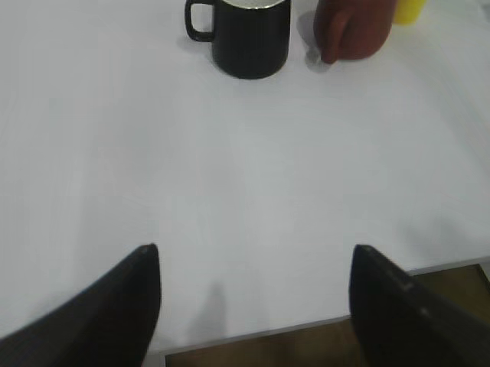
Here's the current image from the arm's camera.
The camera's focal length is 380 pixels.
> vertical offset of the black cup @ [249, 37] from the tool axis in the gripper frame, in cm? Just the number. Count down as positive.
-6.4
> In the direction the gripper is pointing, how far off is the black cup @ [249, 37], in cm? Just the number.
31.7
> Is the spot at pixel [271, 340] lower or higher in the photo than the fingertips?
lower
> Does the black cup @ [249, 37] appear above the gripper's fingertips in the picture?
yes
